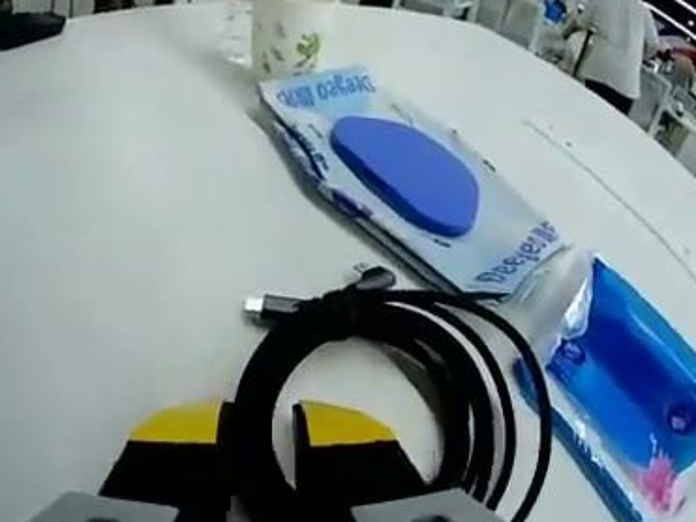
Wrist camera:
[request] As seen in the photo, which lies farther from the camera: the white round tabletop at (70, 258) or the blue oval lid at (413, 183)?
[reply] Of the white round tabletop at (70, 258) and the blue oval lid at (413, 183), the one sitting further away is the blue oval lid.
[request] Measure the point at (601, 156) to the blue oval lid at (413, 183), straight line. No need to be exact.
[reply] The distance separating the point at (601, 156) and the blue oval lid at (413, 183) is roughly 37 cm.
[request] What depth would a depth sensor at the camera report for the point at (321, 293)? No need to be exact.
[reply] The point at (321, 293) appears at a camera distance of 17 cm.
[request] How far does the point at (434, 474) lie from the point of view of this shot? No need to be exact.
[reply] The camera sees the point at (434, 474) at a depth of 13 cm.
[request] If you measured straight from the point at (434, 474) to the white round tabletop at (70, 258) with a ruler, what would you get? No need to be exact.
[reply] The distance of the point at (434, 474) from the white round tabletop at (70, 258) is about 17 cm.
